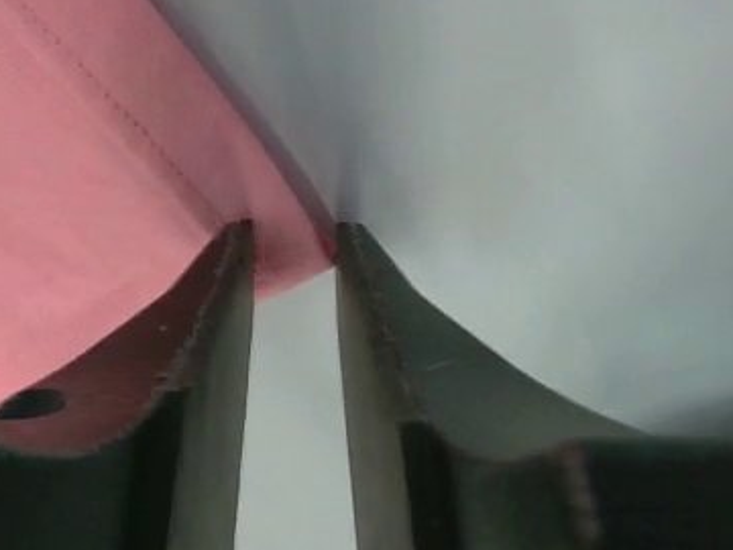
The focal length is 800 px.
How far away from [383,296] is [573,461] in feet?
0.25

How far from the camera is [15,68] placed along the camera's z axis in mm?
147

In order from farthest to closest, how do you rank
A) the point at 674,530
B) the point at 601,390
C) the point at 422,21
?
1. the point at 601,390
2. the point at 422,21
3. the point at 674,530

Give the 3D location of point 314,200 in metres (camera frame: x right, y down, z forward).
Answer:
(-0.011, -0.015, 0.158)

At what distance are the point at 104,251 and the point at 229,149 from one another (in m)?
0.04

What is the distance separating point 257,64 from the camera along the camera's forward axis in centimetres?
14.0

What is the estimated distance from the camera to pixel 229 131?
0.501 ft

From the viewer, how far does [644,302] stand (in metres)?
0.17

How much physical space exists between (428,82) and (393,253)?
36mm

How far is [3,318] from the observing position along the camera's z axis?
18.6 centimetres

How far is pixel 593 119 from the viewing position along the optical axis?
0.15 m

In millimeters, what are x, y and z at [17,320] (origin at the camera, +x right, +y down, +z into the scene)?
(-84, 11, 186)

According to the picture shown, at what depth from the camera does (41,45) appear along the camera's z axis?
0.14 metres

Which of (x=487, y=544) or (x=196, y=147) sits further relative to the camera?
(x=196, y=147)

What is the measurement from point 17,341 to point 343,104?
104 millimetres

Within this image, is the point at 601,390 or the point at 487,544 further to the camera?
the point at 601,390

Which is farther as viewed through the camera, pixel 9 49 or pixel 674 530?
pixel 9 49

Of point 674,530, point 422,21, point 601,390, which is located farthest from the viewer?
point 601,390

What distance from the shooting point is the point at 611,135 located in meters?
0.15

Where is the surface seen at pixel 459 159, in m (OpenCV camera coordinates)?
(0.017, -0.021, 0.150)

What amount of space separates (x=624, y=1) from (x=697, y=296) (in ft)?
0.20

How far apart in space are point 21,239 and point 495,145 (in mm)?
105

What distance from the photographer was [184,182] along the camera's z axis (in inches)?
6.32
